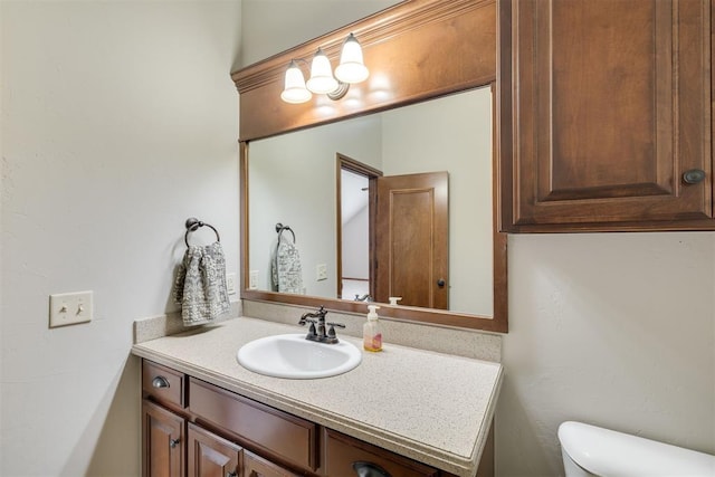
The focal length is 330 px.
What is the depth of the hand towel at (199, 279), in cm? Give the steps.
Edges: (196, 245), (205, 324)
True size ~ 36.4 cm
Size in pixels = sqrt((205 - 196)**2 + (324 - 245)**2) = 80 px
Depth = focal length * true size / size in pixels = 330 * 36.4 / 80 = 150.2 cm
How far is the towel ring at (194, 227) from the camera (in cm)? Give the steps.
Edges: (184, 235), (219, 236)
True size ~ 17.1 cm
Size in pixels = sqrt((219 - 184)**2 + (236 - 235)**2) = 35 px
Depth = focal length * true size / size in pixels = 330 * 17.1 / 35 = 161.2 cm
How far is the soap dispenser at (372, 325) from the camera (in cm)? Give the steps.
Edges: (372, 304), (372, 352)
True size ~ 18.1 cm
Size in pixels = 352 - 304 = 48 px
Depth = focal length * true size / size in pixels = 330 * 18.1 / 48 = 124.4 cm
